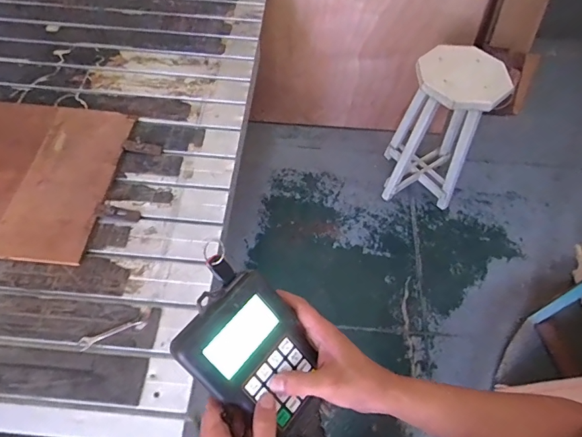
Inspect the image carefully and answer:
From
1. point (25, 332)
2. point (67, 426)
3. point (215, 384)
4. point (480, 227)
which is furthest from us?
point (480, 227)

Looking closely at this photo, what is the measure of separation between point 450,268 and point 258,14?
1.26 meters

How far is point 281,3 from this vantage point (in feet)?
5.81

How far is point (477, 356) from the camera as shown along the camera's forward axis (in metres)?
1.52

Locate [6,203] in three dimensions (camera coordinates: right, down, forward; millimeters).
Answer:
(-661, -34, 936)

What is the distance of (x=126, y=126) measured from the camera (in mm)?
1072

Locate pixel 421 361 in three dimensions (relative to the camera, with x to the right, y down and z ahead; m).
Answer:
(0.490, 0.538, 1.530)

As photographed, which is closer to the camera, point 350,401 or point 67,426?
point 350,401

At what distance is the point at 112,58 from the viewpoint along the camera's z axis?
123.2 cm

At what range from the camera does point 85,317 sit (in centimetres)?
80.4

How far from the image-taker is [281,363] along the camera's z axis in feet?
1.31

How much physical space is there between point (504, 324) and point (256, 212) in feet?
3.66

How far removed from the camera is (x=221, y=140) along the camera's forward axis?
3.544 ft

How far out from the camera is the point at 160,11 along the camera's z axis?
1.39 m

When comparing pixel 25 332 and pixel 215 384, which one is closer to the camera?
pixel 215 384

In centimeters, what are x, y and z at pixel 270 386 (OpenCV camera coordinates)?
(-2.0, 16.2, 39.1)

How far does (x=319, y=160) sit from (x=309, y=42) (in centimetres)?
54.8

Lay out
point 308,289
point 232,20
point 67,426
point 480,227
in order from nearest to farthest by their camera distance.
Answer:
point 67,426 → point 232,20 → point 308,289 → point 480,227

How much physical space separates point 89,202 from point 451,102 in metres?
1.17

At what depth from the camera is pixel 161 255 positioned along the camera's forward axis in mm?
886

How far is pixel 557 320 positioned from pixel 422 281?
20.08 inches

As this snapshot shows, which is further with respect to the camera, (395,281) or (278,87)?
(278,87)

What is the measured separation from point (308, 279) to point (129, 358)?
1.01 m
